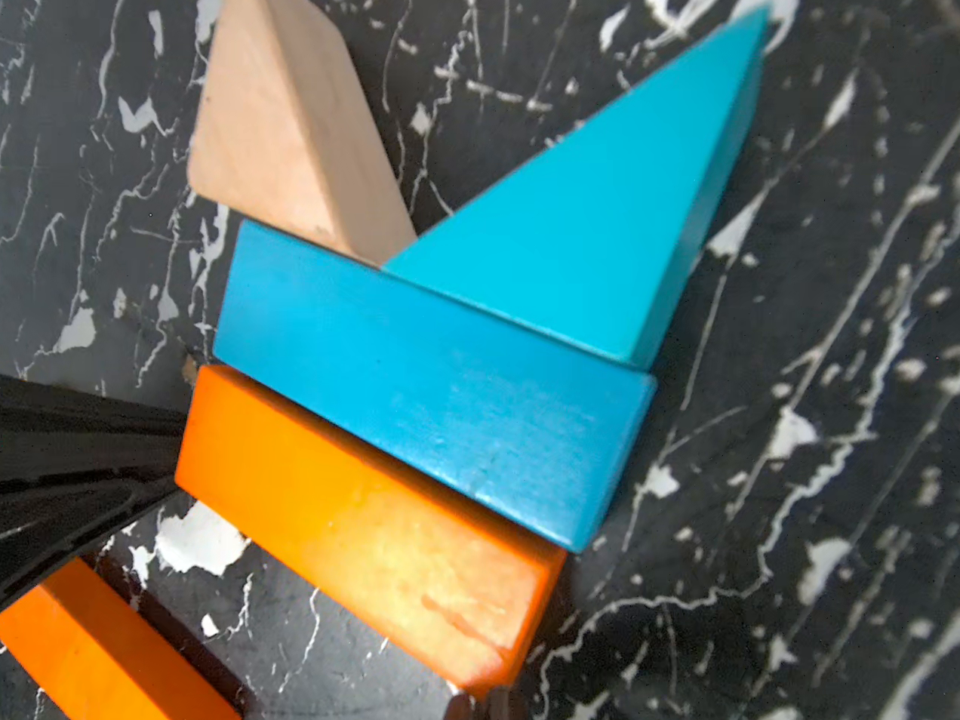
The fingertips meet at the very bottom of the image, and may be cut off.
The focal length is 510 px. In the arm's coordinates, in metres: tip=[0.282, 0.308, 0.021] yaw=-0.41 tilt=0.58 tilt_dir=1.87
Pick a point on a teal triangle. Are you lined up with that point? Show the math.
Teal triangle: pixel (573, 250)
Spot straight below the gripper: (512, 690)
Error right in the picture ≈ 0.020 m
Error up in the picture ≈ 0.073 m
Picture right, in the arm's axes = (cos(yaw), sin(yaw)) = (cos(-0.41), sin(-0.41)) = (0.917, -0.399)
Picture up, in the arm's axes = (-sin(yaw), cos(yaw)) = (0.399, 0.917)
Move = error right · picture right + error up · picture up = 0.020 · (0.917, -0.399) + 0.073 · (0.399, 0.917) = (0.047, 0.059) m
New position = tip + move = (0.282, 0.308) + (0.047, 0.059) = (0.329, 0.367) m
Distance to move = √(0.047² + 0.059²) = 0.075 m
Lined up (within 0.02 m)? 0.075 ≥ 0.02, so no
